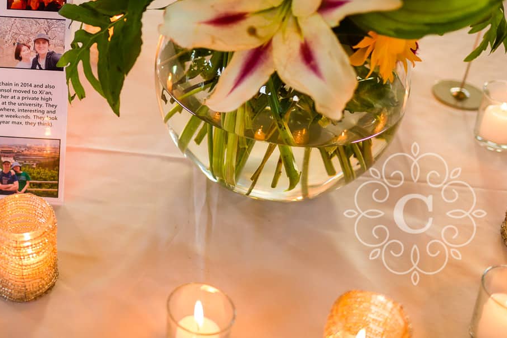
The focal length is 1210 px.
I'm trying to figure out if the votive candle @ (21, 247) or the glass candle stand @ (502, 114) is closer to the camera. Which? the votive candle
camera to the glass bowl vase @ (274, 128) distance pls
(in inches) roughly 41.6 inches
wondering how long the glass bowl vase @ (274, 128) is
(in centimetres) roughly 20.6 centimetres
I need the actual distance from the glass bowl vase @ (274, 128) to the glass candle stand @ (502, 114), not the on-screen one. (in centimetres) roughly 31.5 centimetres
